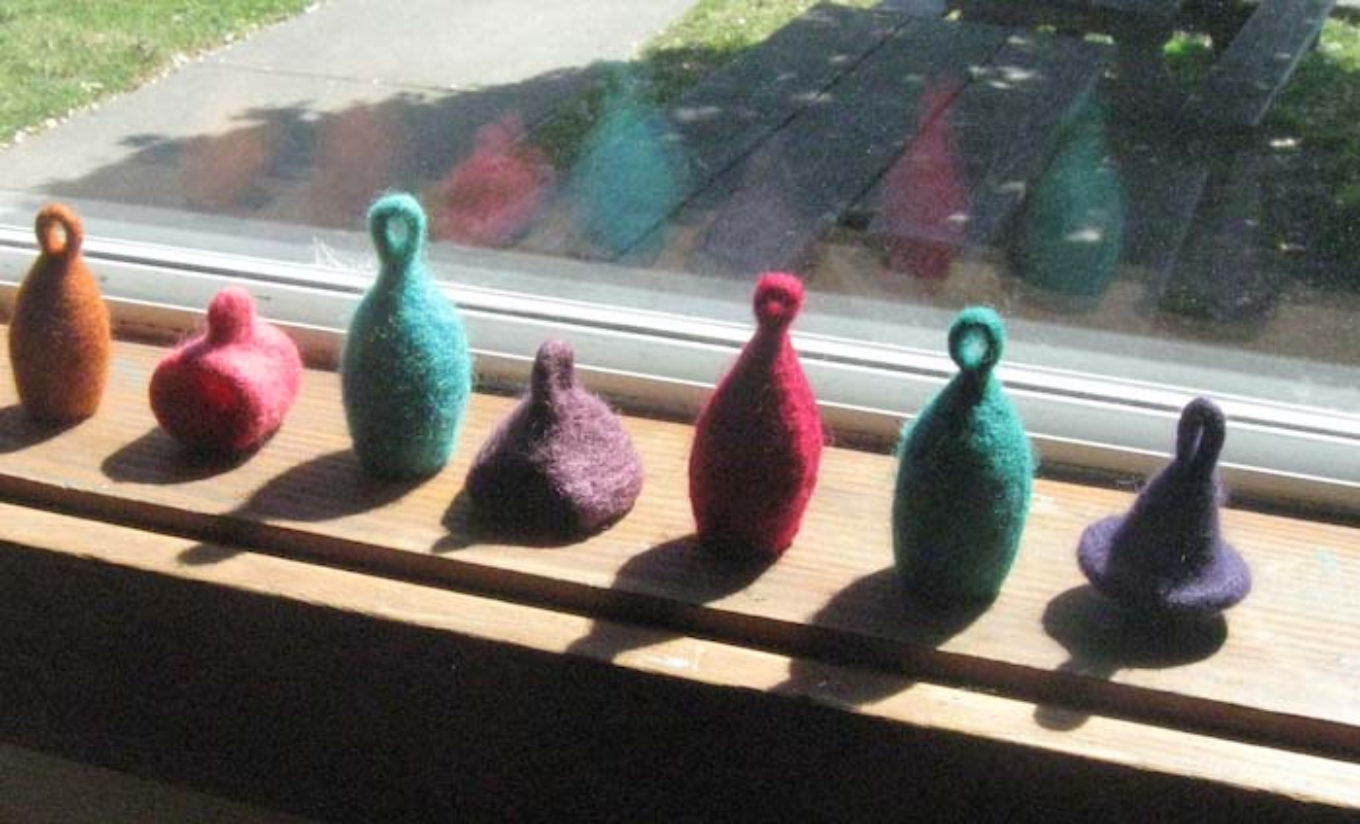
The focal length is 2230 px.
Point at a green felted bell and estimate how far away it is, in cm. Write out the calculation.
Location: (962, 475)
Edge pixels: (947, 603), (982, 308)
Span in pixels = sqrt((982 - 947)^2 + (603 - 308)^2) = 297 px
Real span ≈ 8.9 cm
Distance from the camera = focal length * real span / span in pixels = 2230 * 8.9 / 297 = 66.8 cm
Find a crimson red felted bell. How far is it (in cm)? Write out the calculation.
Location: (758, 438)
Edge pixels: (741, 552), (783, 274)
Span in pixels = sqrt((783 - 741)^2 + (552 - 274)^2) = 281 px
Real span ≈ 8.7 cm
Distance from the camera = focal length * real span / span in pixels = 2230 * 8.7 / 281 = 69.0 cm
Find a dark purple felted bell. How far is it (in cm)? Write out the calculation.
Location: (1172, 533)
Edge pixels: (1147, 615), (1213, 403)
Span in pixels = sqrt((1213 - 1147)^2 + (615 - 403)^2) = 222 px
Real span ≈ 6.6 cm
Distance from the camera = focal length * real span / span in pixels = 2230 * 6.6 / 222 = 66.3 cm
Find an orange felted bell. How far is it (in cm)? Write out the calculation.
Location: (59, 327)
Edge pixels: (59, 205), (61, 422)
Span in pixels = sqrt((61 - 59)^2 + (422 - 205)^2) = 217 px
Real span ≈ 7.6 cm
Distance from the camera = focal length * real span / span in pixels = 2230 * 7.6 / 217 = 78.1 cm
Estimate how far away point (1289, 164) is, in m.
0.84
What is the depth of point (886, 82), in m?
0.98
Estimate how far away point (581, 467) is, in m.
0.73
